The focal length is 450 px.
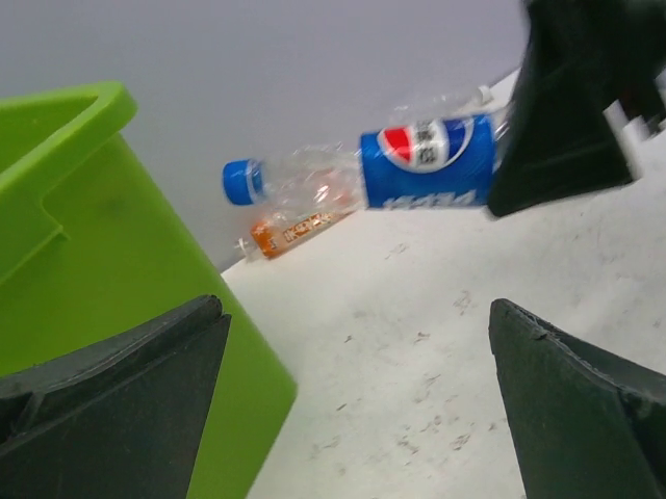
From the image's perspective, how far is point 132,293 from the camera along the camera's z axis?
339 millimetres

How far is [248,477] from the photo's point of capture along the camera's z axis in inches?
18.84

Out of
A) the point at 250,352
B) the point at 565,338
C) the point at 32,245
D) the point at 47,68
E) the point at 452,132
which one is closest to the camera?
the point at 565,338

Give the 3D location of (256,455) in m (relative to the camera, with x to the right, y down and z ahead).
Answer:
(-0.081, 0.222, 0.486)

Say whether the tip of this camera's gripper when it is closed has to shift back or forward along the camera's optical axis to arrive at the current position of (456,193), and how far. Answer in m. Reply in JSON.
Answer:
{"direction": "forward", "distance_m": 0.104}

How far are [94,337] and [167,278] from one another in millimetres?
68

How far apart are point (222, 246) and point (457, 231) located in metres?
0.38

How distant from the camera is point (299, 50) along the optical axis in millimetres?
667

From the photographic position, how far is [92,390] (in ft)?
0.27

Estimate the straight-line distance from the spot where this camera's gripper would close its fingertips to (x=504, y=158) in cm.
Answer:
13.4

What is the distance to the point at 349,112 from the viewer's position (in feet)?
2.48

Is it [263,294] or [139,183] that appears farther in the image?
[263,294]

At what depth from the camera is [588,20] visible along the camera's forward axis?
17.6 cm

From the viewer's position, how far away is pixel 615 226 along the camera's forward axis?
1.754 ft

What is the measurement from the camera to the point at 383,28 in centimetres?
71.3

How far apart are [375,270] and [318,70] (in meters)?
0.32

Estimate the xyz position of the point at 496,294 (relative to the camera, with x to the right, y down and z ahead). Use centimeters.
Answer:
(20.0, 5.5, 53.3)

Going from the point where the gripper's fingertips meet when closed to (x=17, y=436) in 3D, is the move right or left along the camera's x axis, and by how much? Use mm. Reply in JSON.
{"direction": "left", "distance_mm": 52}

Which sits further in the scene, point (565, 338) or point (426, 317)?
point (426, 317)

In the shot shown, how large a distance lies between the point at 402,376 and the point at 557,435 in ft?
1.42

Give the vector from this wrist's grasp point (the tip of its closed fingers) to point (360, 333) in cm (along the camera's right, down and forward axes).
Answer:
(2.9, 8.8, 42.3)

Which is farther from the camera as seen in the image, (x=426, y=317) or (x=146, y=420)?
(x=426, y=317)

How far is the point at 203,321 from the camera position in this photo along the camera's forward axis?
132 mm

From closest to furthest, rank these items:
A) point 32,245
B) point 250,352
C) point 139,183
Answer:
point 32,245 < point 139,183 < point 250,352

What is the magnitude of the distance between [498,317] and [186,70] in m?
0.59

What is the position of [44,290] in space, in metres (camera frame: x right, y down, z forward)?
(-0.174, 0.025, 0.286)

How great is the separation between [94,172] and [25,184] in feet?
0.15
